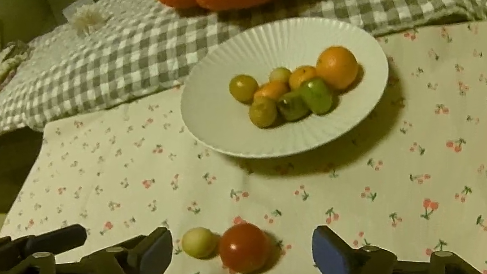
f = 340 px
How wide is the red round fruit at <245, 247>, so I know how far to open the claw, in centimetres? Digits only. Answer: 3.7
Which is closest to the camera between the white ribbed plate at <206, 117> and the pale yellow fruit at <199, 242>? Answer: pale yellow fruit
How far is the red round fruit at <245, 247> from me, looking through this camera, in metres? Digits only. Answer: 0.226
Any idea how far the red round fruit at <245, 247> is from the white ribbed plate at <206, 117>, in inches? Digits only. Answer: 5.8
